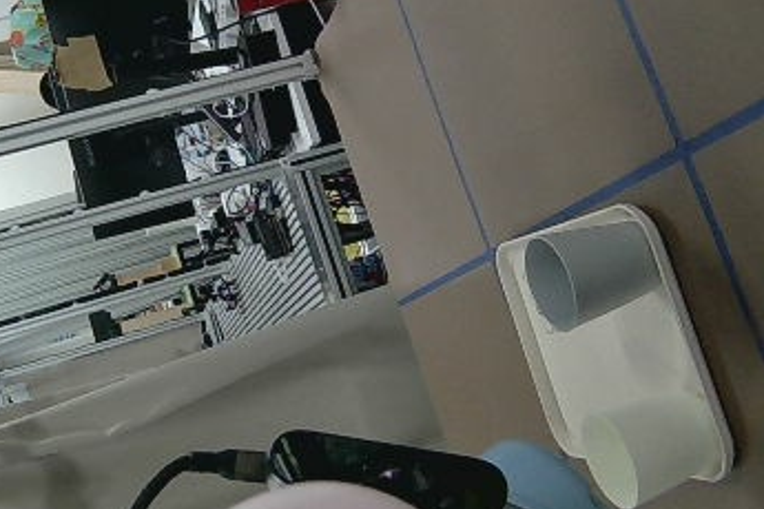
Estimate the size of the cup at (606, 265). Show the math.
Actual size ~ 9.5 cm
Edge pixels: (532, 290), (652, 250)
Size in pixels = sqrt((652 - 532)**2 + (290 - 250)**2) = 126 px
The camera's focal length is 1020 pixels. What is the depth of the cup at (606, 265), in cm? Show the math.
Depth = focal length * actual size / size in pixels = 1020 * 9.5 / 126 = 76.9 cm
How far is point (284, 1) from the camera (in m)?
1.438
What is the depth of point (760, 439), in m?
0.724
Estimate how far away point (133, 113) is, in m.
1.499
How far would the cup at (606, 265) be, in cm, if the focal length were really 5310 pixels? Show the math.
Depth = focal length * actual size / size in pixels = 5310 * 9.5 / 126 = 400.4 cm
